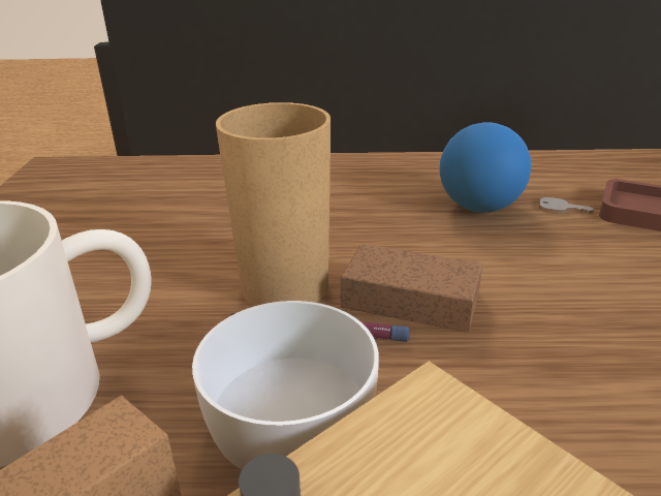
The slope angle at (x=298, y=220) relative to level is 88°.
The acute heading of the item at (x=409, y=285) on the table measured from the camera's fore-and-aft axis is 69°.
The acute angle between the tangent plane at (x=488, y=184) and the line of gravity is 2°.
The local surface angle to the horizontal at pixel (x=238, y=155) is 88°.
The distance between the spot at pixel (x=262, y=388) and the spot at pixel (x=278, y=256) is 7.5 centimetres.
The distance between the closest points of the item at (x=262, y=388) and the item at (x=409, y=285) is 4.8 centimetres.
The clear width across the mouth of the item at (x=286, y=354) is 7.8 centimetres.
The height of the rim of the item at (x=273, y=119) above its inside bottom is 10.6 centimetres.
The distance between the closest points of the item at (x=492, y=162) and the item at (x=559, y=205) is 2.1 centimetres.
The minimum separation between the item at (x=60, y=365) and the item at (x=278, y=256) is 5.3 centimetres.
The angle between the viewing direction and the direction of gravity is 60°.
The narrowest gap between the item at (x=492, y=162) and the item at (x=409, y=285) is 8.5 centimetres.
